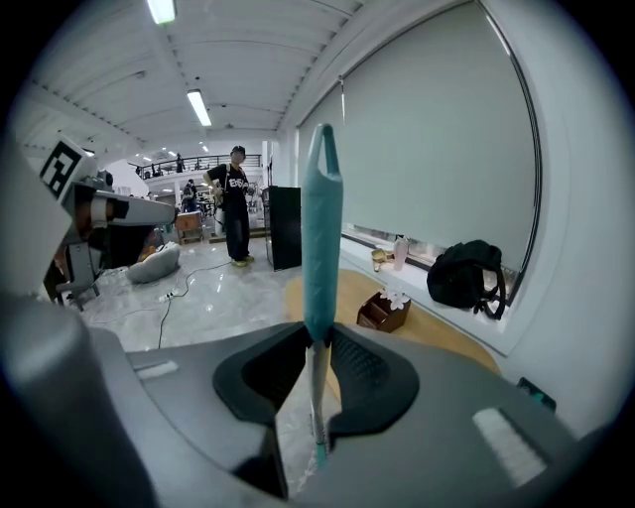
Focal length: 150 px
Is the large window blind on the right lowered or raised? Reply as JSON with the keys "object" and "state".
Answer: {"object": "window blind", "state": "lowered"}
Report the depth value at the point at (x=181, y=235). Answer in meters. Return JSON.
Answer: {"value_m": 2.99}
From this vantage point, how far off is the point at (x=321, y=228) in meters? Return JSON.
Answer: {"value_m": 0.08}
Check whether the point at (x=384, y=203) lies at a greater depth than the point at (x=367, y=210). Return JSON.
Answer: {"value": false}
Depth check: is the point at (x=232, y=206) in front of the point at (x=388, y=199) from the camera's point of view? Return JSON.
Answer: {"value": false}
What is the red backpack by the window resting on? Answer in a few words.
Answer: The backpack is black; it's on the windowsill.
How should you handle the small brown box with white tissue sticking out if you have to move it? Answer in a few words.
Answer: Grip its sides gently, avoiding the tissue.
